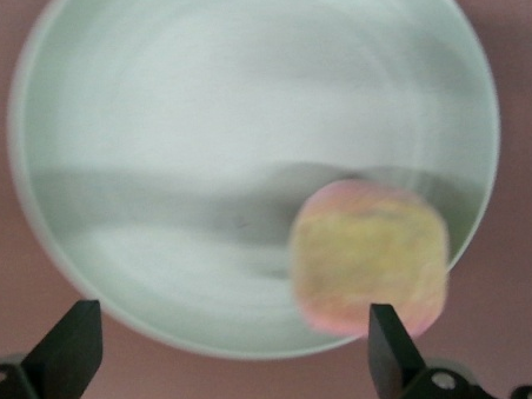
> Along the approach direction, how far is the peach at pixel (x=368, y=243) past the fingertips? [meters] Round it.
Only counting the approach direction, the peach at pixel (x=368, y=243) is forward of the fingertip plane by 0.03 m.
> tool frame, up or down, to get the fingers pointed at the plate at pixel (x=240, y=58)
To aim directly at the plate at pixel (x=240, y=58), the end effector must shift, in its own frame, up.
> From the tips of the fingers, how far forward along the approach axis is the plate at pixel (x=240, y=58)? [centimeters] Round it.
The remaining forward travel before the fingers are even with the plate at pixel (x=240, y=58) is 7 cm.
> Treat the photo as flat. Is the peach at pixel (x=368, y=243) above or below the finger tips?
The peach at pixel (x=368, y=243) appears above the finger tips in the photo.
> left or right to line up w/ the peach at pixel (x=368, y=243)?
Relative to my fingers, the peach at pixel (x=368, y=243) is on my right.
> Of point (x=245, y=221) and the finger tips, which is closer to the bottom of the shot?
The finger tips are nearer the bottom of the shot than point (x=245, y=221).
